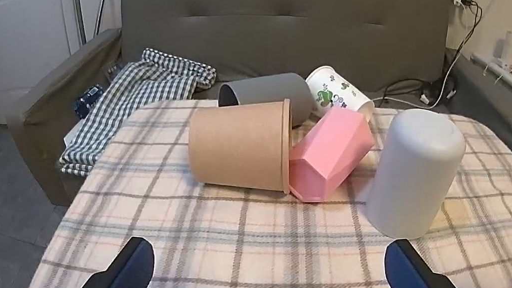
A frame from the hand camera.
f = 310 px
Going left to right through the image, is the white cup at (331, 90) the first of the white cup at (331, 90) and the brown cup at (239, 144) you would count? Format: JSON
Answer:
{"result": "no"}
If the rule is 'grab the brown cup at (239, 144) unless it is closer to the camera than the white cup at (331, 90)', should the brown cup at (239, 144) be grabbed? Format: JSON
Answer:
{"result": "no"}
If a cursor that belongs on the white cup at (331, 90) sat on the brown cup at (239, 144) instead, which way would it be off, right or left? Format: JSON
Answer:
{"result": "left"}
